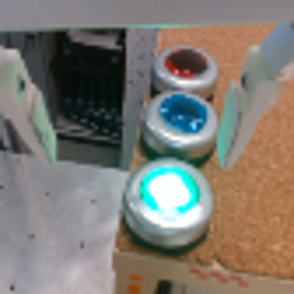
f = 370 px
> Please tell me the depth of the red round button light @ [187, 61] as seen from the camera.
about 37.8 cm
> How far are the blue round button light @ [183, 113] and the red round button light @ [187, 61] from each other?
about 8.3 cm
